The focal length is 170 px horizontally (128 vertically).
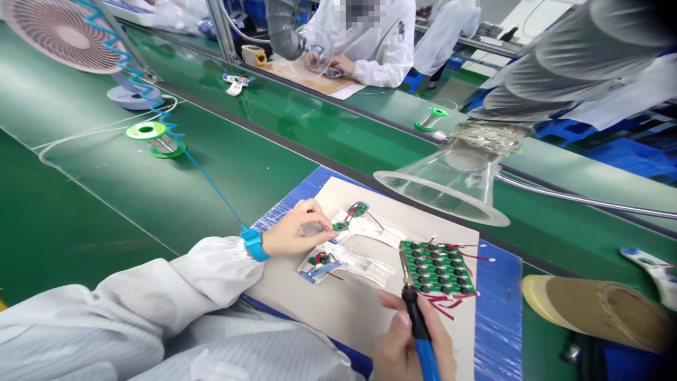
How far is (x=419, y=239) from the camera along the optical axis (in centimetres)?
35.9

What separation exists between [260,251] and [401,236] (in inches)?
10.24

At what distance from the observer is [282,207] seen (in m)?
0.33

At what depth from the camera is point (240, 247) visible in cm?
22.1

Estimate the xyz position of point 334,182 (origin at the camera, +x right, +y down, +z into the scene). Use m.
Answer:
(-0.011, -0.025, 0.383)

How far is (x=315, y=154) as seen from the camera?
430 millimetres

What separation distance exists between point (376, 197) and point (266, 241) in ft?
0.86

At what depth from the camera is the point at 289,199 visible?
341 millimetres

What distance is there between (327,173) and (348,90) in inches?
22.90

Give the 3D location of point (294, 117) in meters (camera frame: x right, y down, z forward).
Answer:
(-0.213, -0.468, 0.757)

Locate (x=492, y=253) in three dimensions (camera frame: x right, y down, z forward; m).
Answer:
(0.308, 0.170, 0.385)

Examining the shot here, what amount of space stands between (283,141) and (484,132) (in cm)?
38.7

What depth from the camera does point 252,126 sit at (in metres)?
0.45

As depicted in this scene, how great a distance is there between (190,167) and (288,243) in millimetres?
355

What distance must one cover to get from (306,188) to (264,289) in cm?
24.4

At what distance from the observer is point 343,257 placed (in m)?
0.30

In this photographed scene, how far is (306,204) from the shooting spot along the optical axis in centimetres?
26.3

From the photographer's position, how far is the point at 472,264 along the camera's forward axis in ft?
1.19
